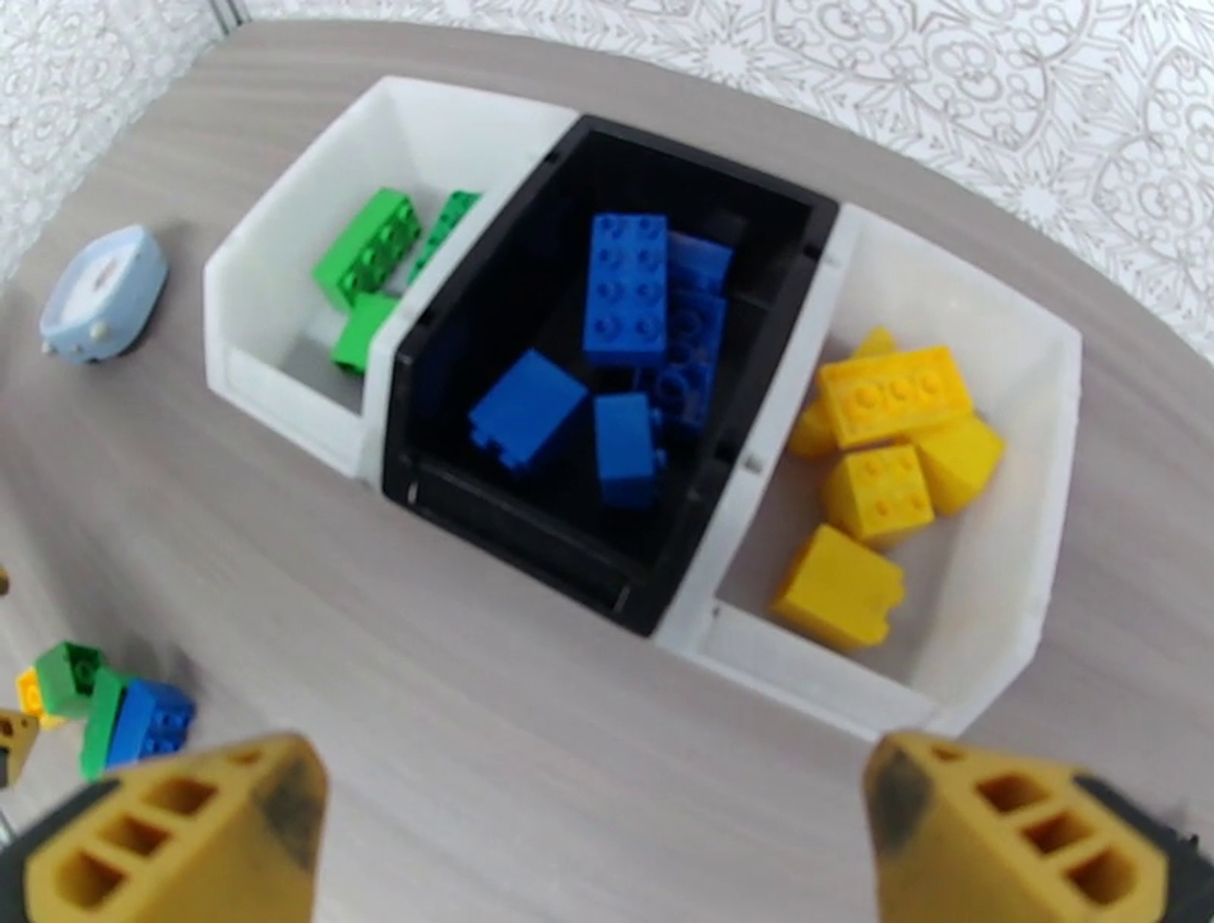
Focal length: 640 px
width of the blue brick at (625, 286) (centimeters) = 3
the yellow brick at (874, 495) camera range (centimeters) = 22
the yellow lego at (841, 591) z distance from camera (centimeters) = 22
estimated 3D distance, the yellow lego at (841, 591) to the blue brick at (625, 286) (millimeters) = 146
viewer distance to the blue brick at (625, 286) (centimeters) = 25
